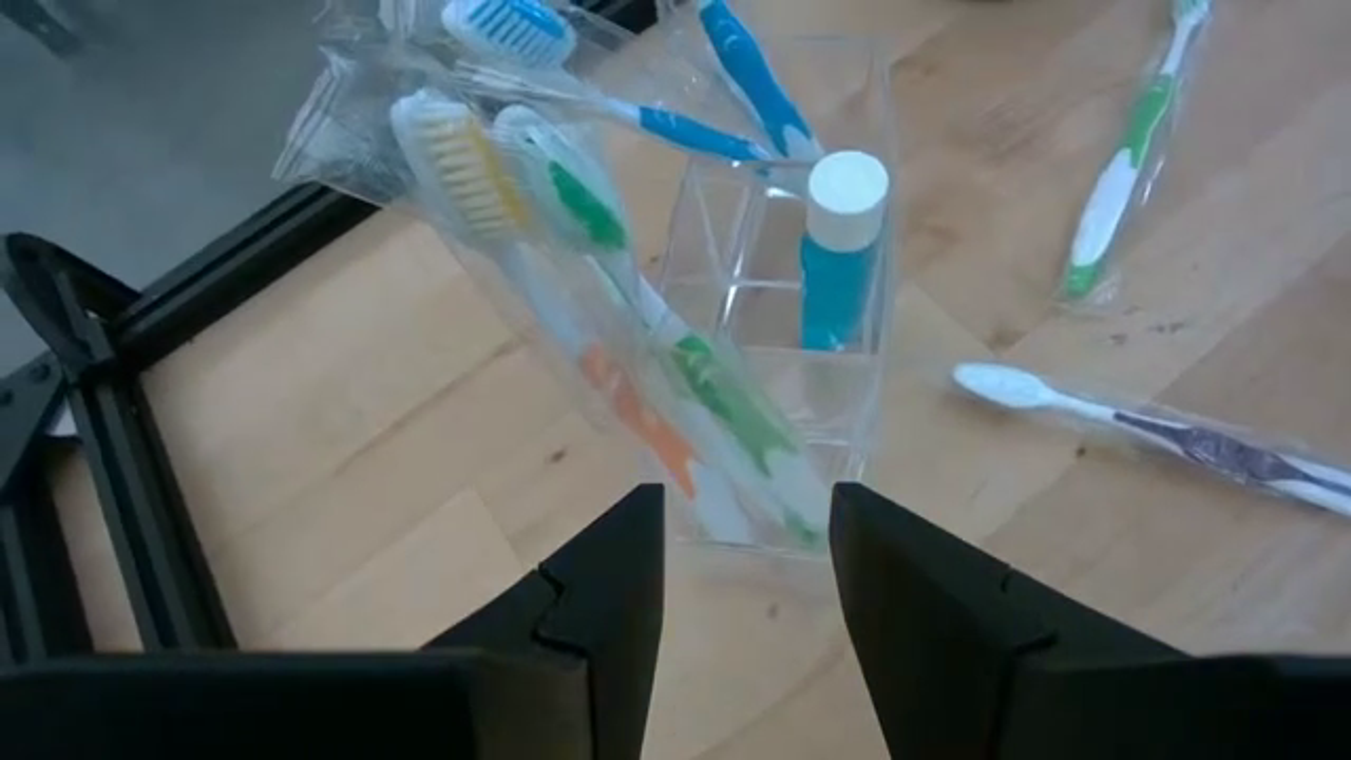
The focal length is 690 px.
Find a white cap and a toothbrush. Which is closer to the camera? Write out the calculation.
White cap: pixel (847, 182), depth: about 19.5 cm
Toothbrush: pixel (1109, 201), depth: about 26.9 cm
Depths: 19.5 < 26.9
Closer: white cap
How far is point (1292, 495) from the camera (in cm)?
22.2
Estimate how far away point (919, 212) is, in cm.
29.5
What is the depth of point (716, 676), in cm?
23.7
